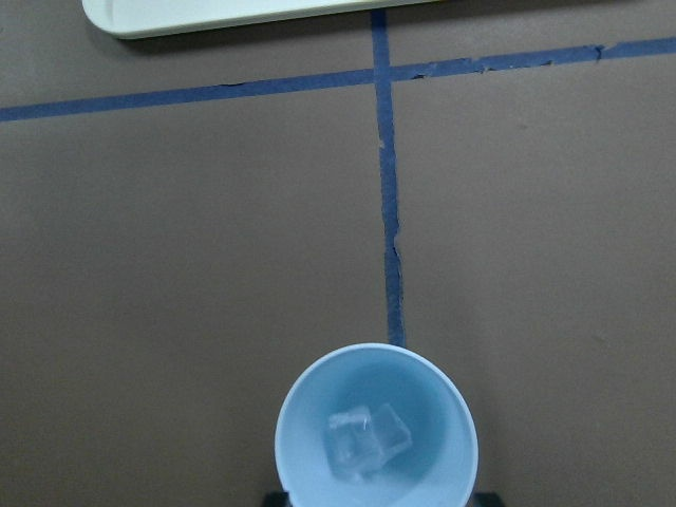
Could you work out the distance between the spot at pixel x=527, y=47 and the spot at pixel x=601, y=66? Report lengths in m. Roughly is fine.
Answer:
It comes to 0.04 metres.
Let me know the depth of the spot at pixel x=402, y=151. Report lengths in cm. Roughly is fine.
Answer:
29 centimetres or so.
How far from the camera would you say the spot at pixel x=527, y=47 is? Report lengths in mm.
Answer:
That's 290 millimetres.
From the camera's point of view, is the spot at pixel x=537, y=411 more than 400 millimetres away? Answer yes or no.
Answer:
no
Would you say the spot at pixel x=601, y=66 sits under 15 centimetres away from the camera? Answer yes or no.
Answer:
no
